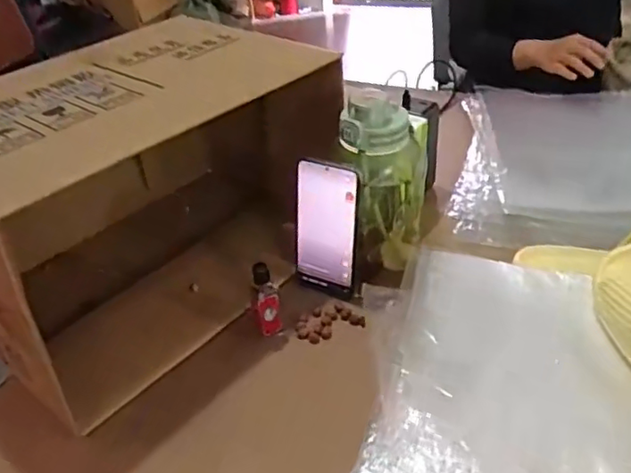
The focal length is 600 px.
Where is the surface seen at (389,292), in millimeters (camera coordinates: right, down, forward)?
(70, 53, 570)

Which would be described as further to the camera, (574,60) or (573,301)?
(574,60)

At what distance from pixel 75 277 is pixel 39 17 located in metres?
2.094

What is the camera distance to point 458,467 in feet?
1.523

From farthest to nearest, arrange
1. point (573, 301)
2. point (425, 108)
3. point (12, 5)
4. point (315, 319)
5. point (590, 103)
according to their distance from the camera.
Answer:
point (12, 5)
point (590, 103)
point (425, 108)
point (315, 319)
point (573, 301)

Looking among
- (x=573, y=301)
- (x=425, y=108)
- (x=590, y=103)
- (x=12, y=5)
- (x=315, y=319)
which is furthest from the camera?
(x=12, y=5)

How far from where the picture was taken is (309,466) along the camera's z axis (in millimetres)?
595

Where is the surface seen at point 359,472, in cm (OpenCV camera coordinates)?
(3.4, 18.1, 46.6)

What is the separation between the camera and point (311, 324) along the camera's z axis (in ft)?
2.155

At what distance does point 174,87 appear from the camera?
0.602 meters

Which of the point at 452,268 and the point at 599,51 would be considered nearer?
the point at 452,268

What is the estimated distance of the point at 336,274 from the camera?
67.7 cm

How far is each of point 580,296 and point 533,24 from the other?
809mm

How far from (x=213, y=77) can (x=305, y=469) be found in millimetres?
417

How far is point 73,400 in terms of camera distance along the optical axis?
66.8 centimetres

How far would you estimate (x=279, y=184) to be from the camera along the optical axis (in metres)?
0.801

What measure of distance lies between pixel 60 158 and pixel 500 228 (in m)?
0.528

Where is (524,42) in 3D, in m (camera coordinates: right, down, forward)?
(0.385, -0.358, 1.098)

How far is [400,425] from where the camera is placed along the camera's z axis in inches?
19.18

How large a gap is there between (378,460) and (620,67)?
0.973 m

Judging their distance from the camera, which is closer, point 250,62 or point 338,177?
point 338,177

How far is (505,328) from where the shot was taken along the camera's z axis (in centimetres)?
57.8

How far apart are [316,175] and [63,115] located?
0.250 meters
